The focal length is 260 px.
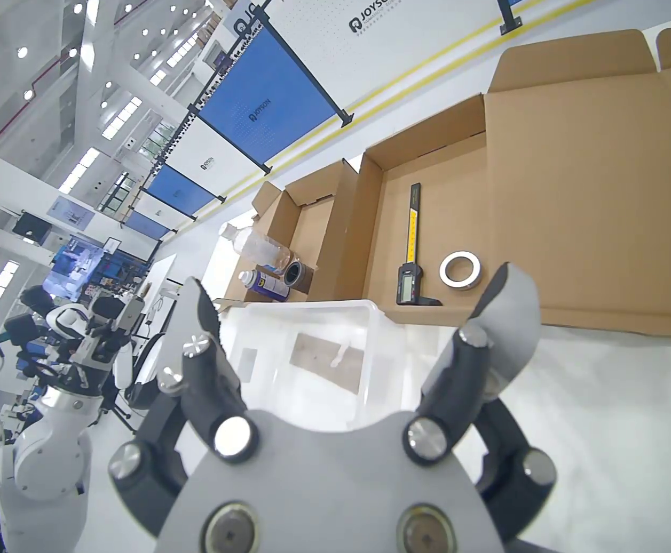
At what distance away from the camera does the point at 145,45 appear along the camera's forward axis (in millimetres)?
4064

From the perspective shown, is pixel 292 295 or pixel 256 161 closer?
pixel 292 295

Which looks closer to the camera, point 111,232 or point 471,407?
point 471,407

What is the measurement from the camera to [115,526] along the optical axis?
2362 mm

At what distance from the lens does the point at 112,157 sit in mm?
5260

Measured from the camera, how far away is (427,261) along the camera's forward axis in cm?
37.5

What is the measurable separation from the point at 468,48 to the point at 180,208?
534.6 cm

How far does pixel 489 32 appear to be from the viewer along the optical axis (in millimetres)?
1602

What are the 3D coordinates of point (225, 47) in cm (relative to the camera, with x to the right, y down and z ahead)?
(-113.3, -235.0, 238.4)

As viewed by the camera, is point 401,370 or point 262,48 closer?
point 401,370

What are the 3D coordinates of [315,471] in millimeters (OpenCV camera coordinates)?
(-4, 42, 54)

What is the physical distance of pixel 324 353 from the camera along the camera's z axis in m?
0.443

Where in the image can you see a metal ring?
(461, 269)

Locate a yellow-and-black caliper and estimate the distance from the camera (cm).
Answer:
[410,247], 39.7 cm

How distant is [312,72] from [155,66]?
14.478 ft

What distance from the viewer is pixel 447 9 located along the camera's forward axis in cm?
156.0

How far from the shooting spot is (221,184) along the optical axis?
4108 millimetres

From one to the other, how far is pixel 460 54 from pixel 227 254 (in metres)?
2.167

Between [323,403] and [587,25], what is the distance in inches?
86.75
